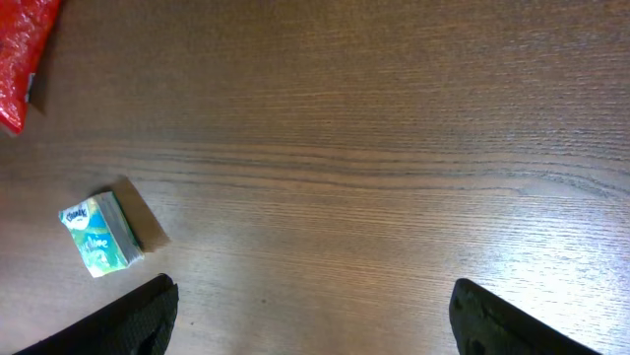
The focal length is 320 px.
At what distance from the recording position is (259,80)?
0.23 meters

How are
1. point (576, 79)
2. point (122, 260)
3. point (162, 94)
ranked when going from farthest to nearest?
point (122, 260) > point (162, 94) > point (576, 79)

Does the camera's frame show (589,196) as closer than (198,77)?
Yes

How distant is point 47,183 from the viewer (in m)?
0.34

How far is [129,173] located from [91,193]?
0.207 feet

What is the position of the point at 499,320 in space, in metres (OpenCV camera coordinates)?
(0.042, 0.032, 0.071)

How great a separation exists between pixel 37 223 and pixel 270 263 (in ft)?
0.95

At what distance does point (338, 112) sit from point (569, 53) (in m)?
0.14

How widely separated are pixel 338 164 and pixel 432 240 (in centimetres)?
8.9

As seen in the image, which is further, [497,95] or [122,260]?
[122,260]

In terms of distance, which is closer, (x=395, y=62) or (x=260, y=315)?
(x=395, y=62)

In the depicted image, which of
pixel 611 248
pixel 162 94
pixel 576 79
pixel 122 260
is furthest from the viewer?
pixel 122 260

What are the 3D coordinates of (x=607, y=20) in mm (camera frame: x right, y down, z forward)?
(155, -82, 166)

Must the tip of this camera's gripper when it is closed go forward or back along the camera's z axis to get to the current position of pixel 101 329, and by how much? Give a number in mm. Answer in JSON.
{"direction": "back", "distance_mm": 31}

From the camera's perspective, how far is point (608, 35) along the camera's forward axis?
168 millimetres

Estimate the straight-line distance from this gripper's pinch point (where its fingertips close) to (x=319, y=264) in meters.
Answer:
0.18

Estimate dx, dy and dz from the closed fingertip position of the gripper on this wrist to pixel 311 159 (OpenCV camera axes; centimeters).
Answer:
(0.0, -4.8, 14.5)

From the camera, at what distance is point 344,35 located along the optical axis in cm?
20.5

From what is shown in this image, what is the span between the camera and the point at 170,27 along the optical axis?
0.24 m

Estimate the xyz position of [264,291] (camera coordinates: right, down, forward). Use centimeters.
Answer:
(-4.5, 10.7, 29.7)

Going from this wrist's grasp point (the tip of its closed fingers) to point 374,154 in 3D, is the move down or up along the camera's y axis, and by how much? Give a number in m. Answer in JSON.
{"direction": "up", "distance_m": 0.051}

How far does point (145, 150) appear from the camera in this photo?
0.28m

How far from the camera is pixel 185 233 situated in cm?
30.2

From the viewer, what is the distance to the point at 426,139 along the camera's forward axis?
8.33 inches

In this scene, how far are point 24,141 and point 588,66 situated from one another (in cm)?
47.3

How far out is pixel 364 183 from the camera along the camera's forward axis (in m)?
0.23
